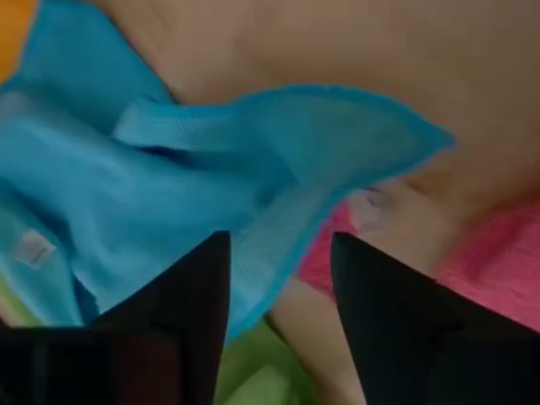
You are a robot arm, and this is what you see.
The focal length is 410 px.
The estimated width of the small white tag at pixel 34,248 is 0.9 in.
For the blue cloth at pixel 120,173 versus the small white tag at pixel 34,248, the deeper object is the small white tag.
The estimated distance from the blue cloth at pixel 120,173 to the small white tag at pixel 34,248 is 4.5 in.
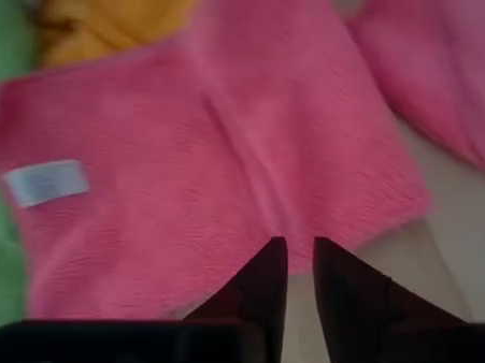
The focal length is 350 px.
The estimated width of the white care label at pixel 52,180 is 0.8 in.
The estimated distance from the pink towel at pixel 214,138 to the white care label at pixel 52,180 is 3.5 in.
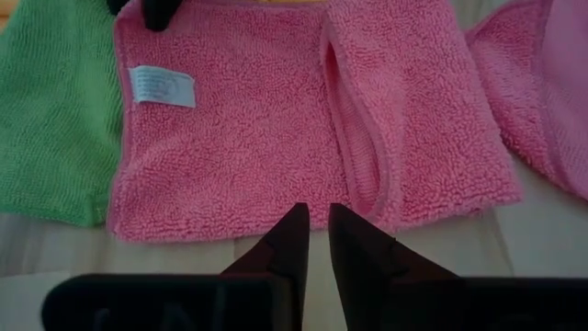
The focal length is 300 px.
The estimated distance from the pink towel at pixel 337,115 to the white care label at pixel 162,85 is 4.0 in.
